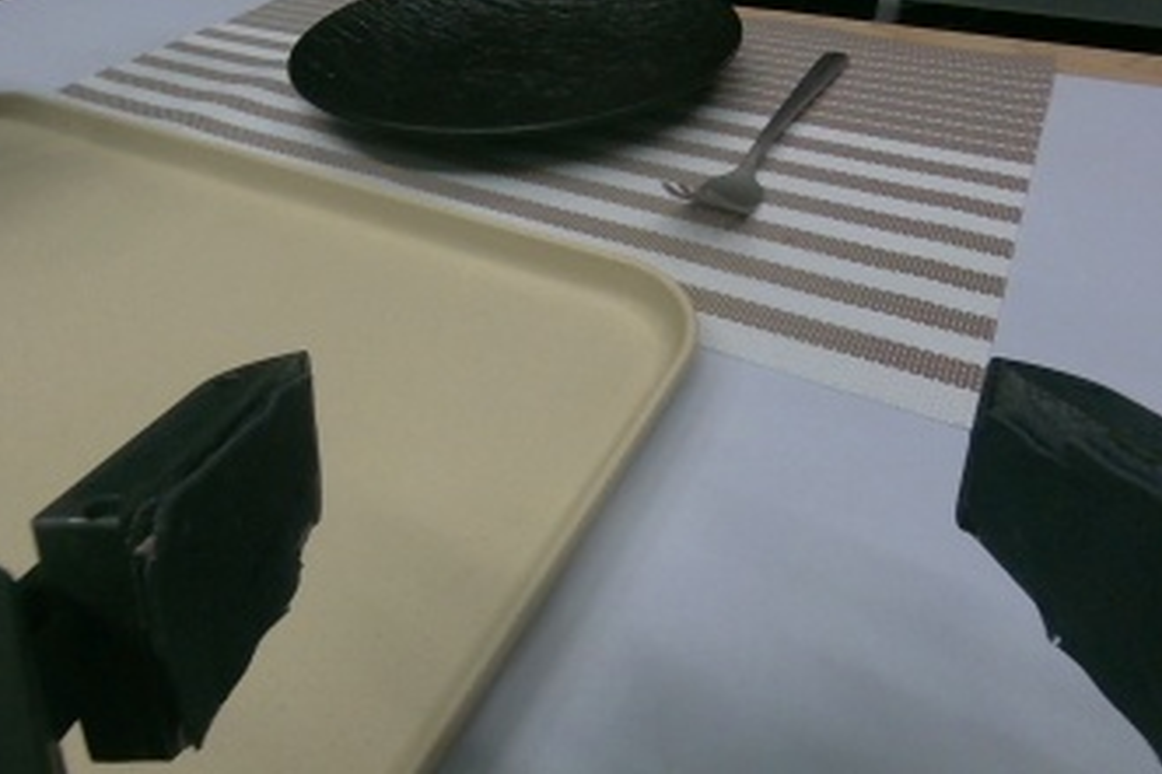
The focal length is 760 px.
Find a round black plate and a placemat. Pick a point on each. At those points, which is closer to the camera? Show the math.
Round black plate: pixel (519, 47), depth ≈ 37.8 cm
Placemat: pixel (845, 285), depth ≈ 23.8 cm
Compare the depths: 23.8 < 37.8
Closer to the camera: placemat
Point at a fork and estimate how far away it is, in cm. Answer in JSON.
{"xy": [729, 190], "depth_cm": 27.6}
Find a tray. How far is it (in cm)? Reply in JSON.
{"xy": [75, 257], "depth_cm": 27.1}
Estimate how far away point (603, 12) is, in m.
0.40
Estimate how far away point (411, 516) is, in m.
0.18
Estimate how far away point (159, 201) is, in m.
0.30
